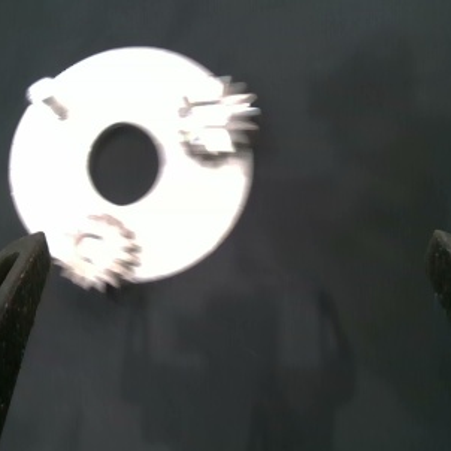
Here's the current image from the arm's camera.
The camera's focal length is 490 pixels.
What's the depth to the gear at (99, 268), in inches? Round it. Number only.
11

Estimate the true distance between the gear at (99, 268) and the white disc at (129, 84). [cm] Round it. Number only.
12

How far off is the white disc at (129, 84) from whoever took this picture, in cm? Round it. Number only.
30

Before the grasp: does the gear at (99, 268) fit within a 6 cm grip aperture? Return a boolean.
True

